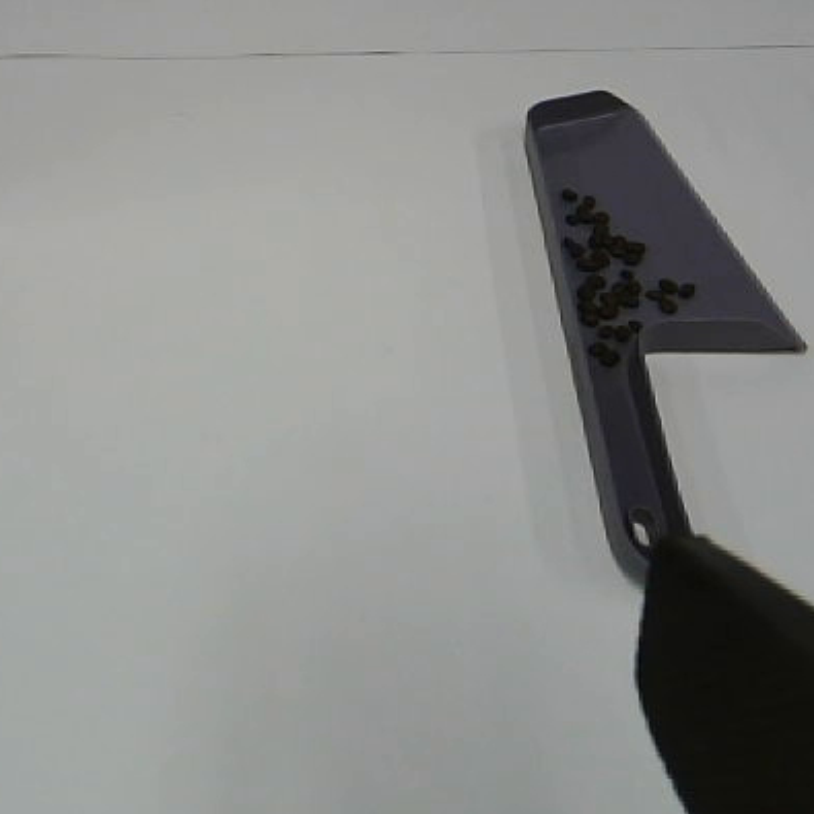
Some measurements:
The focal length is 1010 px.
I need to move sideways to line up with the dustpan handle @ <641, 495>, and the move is 15.4 centimetres to the right.
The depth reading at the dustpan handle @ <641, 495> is 44.3 centimetres.
